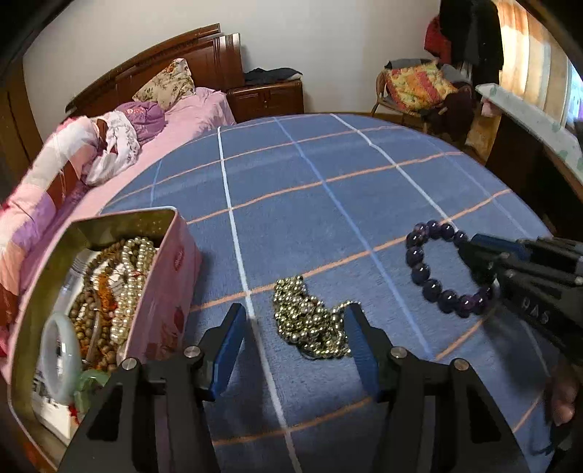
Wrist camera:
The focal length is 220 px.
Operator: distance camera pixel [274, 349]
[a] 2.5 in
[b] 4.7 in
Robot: [b]
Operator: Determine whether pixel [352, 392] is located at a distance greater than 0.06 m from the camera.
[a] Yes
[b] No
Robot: [a]
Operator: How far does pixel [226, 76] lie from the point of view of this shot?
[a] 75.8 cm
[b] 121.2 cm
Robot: [b]
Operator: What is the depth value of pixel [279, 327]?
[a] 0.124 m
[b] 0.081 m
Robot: [a]
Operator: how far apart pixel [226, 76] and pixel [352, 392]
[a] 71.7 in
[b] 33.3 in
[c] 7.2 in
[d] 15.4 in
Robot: [a]
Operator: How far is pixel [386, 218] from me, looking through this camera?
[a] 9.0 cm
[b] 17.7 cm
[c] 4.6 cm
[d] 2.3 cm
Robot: [b]
